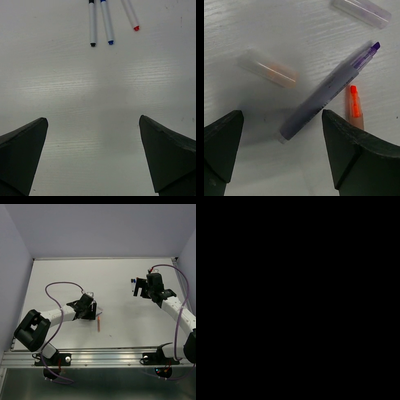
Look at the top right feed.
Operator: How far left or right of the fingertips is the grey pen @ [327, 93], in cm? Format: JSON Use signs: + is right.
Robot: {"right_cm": 3.6}
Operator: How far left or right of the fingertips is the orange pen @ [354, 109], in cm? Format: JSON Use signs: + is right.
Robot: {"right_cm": 6.0}
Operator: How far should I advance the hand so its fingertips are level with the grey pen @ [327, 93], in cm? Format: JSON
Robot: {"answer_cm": 1.3}
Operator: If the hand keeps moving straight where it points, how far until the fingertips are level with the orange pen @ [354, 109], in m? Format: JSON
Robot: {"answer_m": 0.008}
